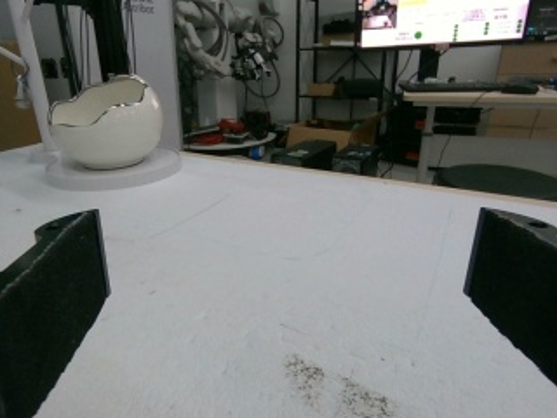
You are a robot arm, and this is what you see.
Input: Estimate how far from the lens the spot at pixel (382, 98) is. Measure in m. No need to be exact.
Output: About 2.9 m.
Input: Estimate how far from the lens the spot at pixel (301, 44) is. Measure in m. No need to be exact.
Output: About 3.2 m.
Input: Estimate how far from the lens the spot at pixel (528, 67) is. Measure in m. No need to be exact.
Output: About 2.0 m.
Input: Estimate how far from the lens the spot at pixel (303, 342) is. Measure in m. No need to be exact.
Output: About 0.2 m.
